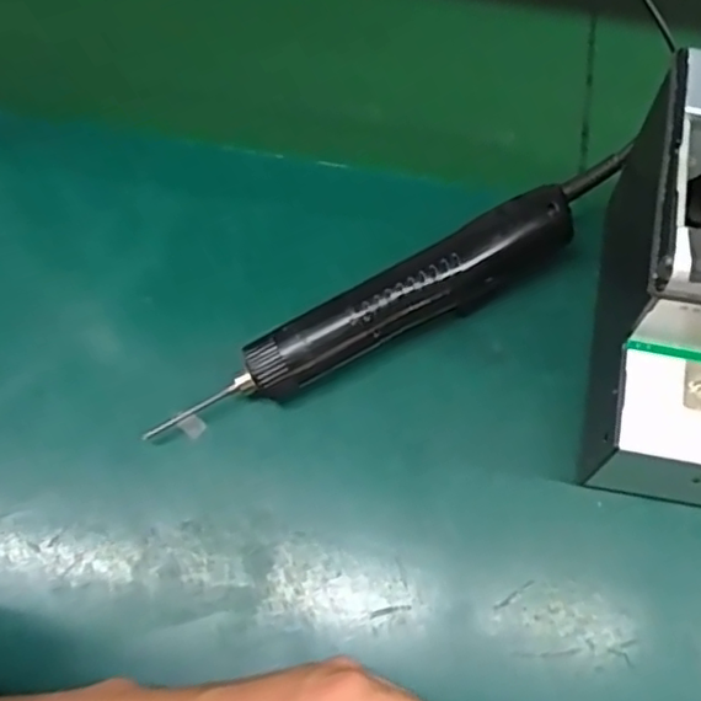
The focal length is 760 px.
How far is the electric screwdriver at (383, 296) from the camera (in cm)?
42.3
